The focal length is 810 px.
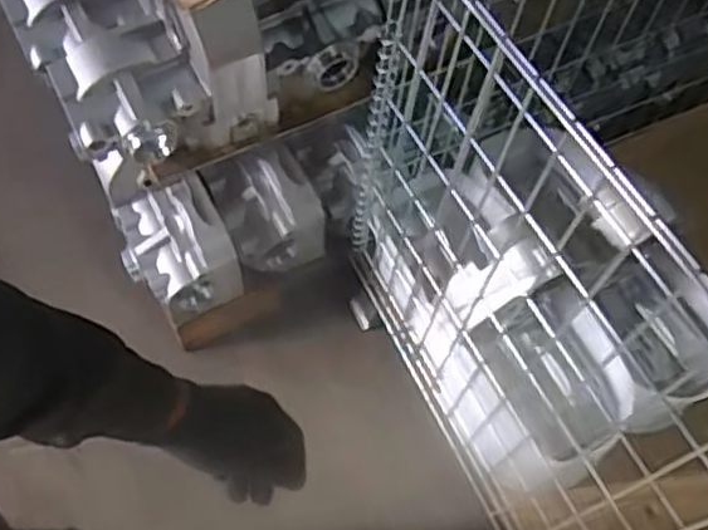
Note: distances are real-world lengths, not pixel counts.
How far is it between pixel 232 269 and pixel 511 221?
1.440 feet

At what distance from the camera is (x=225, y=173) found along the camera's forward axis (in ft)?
4.500

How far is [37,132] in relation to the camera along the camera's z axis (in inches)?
67.95

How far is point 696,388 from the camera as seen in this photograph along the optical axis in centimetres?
118.1

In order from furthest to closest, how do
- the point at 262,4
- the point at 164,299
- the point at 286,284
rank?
the point at 286,284, the point at 164,299, the point at 262,4

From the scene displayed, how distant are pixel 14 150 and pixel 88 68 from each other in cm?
84.6

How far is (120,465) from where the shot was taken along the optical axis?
1.348 meters

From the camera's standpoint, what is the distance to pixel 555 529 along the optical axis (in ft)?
3.849

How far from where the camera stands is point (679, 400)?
3.864ft

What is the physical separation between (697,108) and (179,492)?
1163 mm

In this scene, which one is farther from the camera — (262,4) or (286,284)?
(286,284)

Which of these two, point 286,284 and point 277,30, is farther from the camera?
point 286,284

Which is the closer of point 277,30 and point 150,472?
point 277,30

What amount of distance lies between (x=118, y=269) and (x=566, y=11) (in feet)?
3.395

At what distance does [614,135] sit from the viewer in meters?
1.522

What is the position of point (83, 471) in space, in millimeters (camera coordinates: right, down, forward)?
(-461, 349, 1347)

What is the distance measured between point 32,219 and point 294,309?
0.706 meters

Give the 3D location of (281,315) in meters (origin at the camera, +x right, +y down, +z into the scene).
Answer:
(-0.136, 0.090, 1.452)

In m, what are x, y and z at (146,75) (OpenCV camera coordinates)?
(-0.278, -0.253, 1.036)

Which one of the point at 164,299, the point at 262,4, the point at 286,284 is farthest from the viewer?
the point at 286,284

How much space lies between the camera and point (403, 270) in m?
1.286

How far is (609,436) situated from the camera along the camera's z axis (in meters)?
1.160

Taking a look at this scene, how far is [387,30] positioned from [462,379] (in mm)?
563
